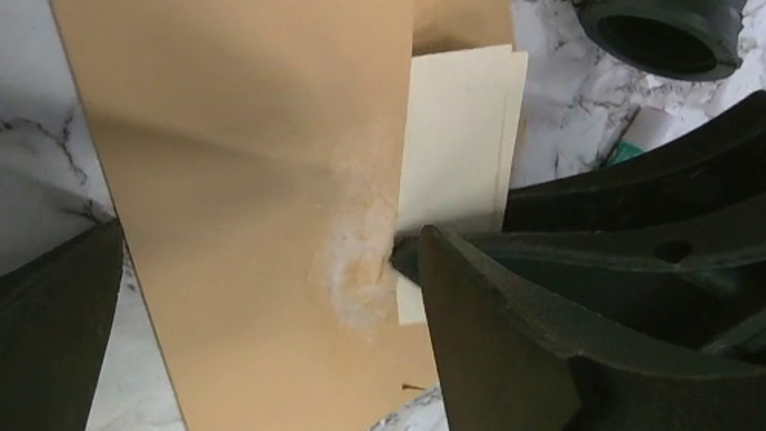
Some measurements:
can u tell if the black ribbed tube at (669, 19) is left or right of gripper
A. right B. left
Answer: A
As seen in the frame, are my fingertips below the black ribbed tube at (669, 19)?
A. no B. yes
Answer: B
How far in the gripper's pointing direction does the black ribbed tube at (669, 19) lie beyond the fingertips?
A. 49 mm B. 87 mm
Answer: B
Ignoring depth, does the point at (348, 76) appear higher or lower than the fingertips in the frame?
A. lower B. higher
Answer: B
